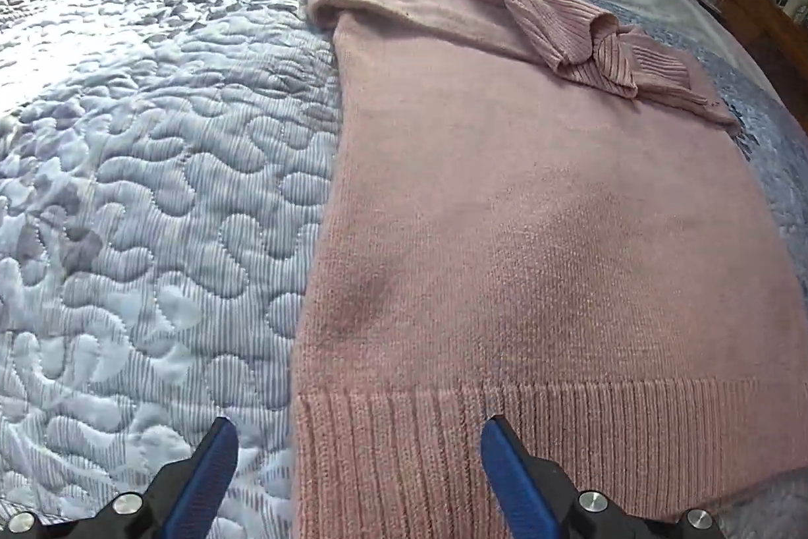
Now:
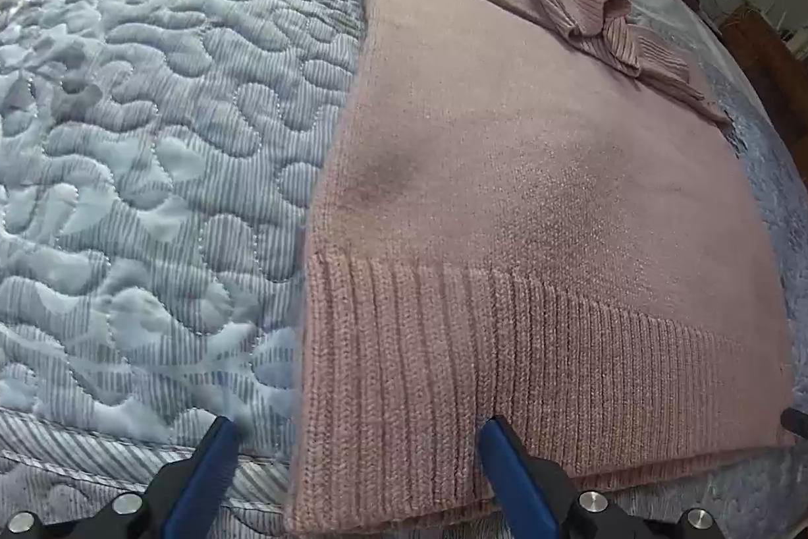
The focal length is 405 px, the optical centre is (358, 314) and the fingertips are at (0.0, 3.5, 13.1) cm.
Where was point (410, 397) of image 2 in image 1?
[385, 511]
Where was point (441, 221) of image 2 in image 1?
[413, 344]
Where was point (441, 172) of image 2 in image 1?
[414, 290]
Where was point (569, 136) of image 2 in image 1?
[553, 208]
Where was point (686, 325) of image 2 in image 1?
[688, 377]
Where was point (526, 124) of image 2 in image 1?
[505, 208]
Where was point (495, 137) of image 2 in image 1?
[470, 234]
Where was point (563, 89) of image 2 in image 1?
[549, 144]
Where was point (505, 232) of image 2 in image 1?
[476, 346]
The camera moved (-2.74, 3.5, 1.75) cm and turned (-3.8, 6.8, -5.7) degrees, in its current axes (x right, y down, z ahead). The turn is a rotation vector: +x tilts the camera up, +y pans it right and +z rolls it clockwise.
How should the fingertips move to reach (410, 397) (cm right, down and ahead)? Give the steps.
Same point in image 1: (385, 511)
Lens distortion: large, but it has little effect on this depth
Without the rotation = (385, 511) rotated by (3.8, -6.8, 5.7) degrees = (319, 478)
Disparity in x = 319 − 410 = -91 px
Pixels from centre = 319 − 358 = -39 px
Depth = (focal length × move right − pixels from centre × move ahead) / disparity = (405 × (-2.74) − (-39) × 1.75) / (-91) = (-1109.7 − (-68.25)) / (-91) = -1041.45 / (-91) = 11.4 cm
Right of the camera = (x − centre x) × depth / focal length = (410 − 358) × 11.4 / 405 = 1.5 cm
Down from the camera = (y − centre y) × depth / focal length = (397 − 314) × 11.4 / 405 = 2.3 cm
From the fingertips = (right, down, depth) − fingertips = (1.5, 2.3, 11.4) − (0.0, 3.5, 13.1) = (1.5, -1.2, -1.7) cm
Between the fingers? maybe
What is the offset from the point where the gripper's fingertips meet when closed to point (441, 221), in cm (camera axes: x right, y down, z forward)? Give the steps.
Same point in image 1: (413, 344)
Lens distortion: small
Without the rotation = (413, 344) rotated by (3.8, -6.8, 5.7) degrees = (363, 320)
Disparity in y = 320 − 221 = 99 px
Pixels from centre = 320 − 314 = 6 px
Depth = (focal length × move down − pixels from centre × move ahead) / disparity = (405 × 3.5 − 6 × 1.75) / 99 = (1417.5 − 10.5) / 99 = 1407 / 99 = 14.2 cm
Right of the camera ≈ 3.0 cm
Down from the camera ≈ -3.4 cm
From the fingertips = (right, down, depth) − fingertips = (3.0, -3.4, 14.2) − (0.0, 3.5, 13.1) = (3.0, -6.9, 1.1) cm
Between the fingers? no
